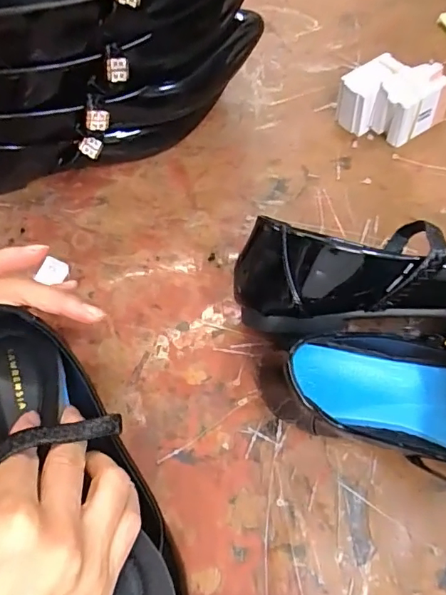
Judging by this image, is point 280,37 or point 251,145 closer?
point 251,145

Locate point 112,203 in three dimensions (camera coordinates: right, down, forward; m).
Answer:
(-0.087, -0.074, 0.387)

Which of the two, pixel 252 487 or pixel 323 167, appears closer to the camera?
pixel 252 487

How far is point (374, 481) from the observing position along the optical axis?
29.2 cm

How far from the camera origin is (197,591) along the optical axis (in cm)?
26.7

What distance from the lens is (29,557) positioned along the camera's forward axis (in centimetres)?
18.5

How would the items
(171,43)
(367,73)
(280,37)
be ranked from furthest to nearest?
(280,37) > (367,73) > (171,43)

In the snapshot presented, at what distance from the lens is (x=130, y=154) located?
1.320 feet

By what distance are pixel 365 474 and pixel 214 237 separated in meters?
0.193

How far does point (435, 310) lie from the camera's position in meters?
0.291

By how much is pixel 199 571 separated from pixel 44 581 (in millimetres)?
110

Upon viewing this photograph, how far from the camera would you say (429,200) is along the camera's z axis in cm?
38.3

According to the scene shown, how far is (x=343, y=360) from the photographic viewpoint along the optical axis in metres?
0.307

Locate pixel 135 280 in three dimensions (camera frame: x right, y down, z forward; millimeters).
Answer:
(-63, -12, 355)

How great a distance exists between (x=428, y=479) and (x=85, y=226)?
0.957 feet

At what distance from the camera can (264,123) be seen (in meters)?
0.423

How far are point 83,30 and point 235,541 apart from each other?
32.1 centimetres

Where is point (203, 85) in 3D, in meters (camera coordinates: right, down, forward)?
(-0.015, -0.161, 0.376)

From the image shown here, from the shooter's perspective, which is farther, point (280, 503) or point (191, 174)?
point (191, 174)

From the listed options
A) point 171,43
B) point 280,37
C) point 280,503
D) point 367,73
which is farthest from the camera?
point 280,37

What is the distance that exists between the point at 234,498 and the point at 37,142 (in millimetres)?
281

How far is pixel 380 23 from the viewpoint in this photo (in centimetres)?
47.6

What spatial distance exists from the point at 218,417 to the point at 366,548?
0.371ft
